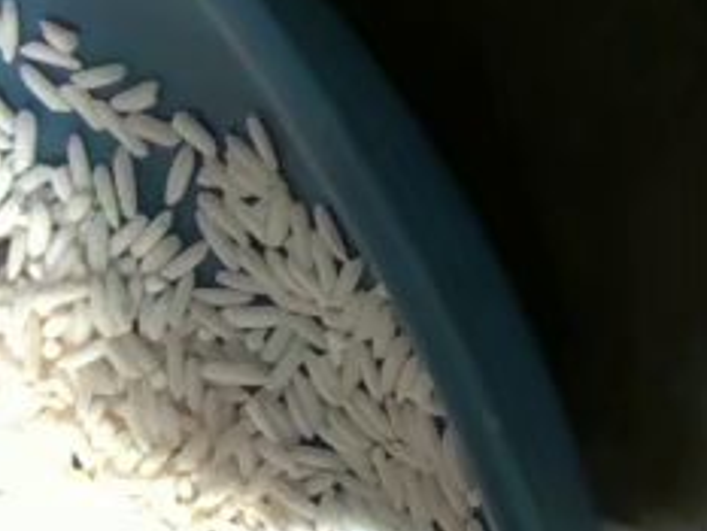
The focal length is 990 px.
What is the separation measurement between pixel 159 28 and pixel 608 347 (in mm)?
55

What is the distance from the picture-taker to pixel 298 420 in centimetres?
11.1

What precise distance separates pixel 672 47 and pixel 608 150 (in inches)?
0.46

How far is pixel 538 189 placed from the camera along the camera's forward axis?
0.320 ft

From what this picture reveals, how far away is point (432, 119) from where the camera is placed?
0.10 metres

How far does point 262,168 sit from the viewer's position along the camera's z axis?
104mm

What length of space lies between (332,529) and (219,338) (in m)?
0.03

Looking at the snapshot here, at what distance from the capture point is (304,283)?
10.6 cm

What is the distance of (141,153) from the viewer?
109 millimetres

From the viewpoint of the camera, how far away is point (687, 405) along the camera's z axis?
0.10 meters

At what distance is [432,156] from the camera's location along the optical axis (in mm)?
98

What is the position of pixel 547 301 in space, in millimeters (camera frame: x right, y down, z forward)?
(20, 4, 100)

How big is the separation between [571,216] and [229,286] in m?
0.04

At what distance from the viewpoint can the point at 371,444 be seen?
10.9cm

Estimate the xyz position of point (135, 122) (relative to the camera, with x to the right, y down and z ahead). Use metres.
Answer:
(-0.021, -0.015, 0.109)

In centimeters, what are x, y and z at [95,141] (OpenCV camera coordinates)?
(-2.6, -1.3, 11.1)

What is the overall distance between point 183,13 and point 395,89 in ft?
0.07

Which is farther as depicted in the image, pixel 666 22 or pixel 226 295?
pixel 226 295

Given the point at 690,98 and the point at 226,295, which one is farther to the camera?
the point at 226,295
